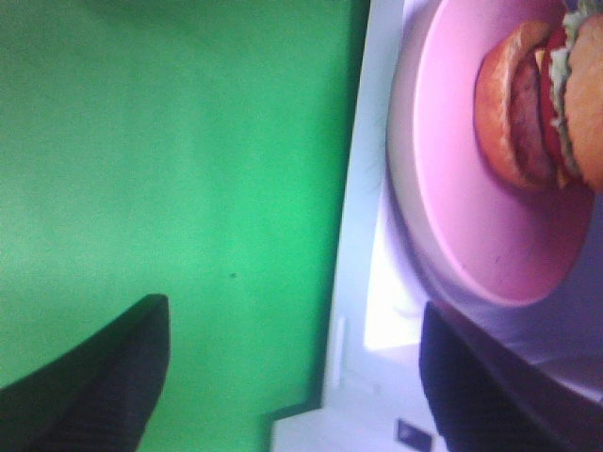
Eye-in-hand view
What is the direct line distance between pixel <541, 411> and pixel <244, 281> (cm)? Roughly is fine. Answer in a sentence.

Measured point to point, pixel <541, 411> and pixel <244, 281> are 19 centimeters apart.

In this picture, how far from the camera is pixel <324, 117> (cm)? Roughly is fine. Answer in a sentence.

The estimated depth of pixel <324, 117> from the camera is 28 centimeters.

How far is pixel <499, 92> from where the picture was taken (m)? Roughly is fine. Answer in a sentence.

The z-distance from the camera to pixel <499, 92> is 0.30 meters.

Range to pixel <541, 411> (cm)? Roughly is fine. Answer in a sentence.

Pixel <541, 411> sits 7 centimeters from the camera.

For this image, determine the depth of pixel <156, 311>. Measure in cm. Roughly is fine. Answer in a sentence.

Seen from the camera, pixel <156, 311> lies at a depth of 10 centimeters.

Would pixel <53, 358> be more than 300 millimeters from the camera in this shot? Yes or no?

no

